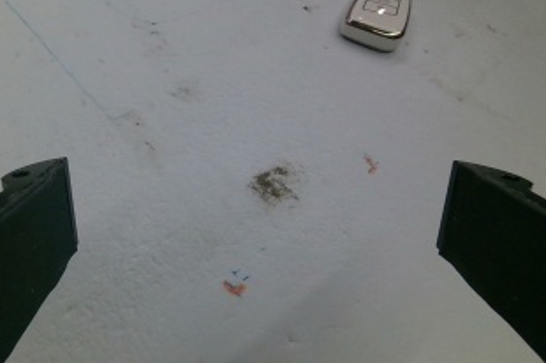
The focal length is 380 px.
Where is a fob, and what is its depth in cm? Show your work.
Location: (376, 22)
Edge pixels: (352, 4), (407, 24)
Span in the image = √((407 - 352)² + (24 - 4)²) = 59 px
Physical span ≈ 3.9 cm
Depth = focal length × physical span / span in the image = 380 × 3.9 / 59 = 25.1 cm
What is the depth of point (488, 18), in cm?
30.6
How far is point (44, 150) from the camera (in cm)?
18.4
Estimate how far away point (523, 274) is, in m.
0.07
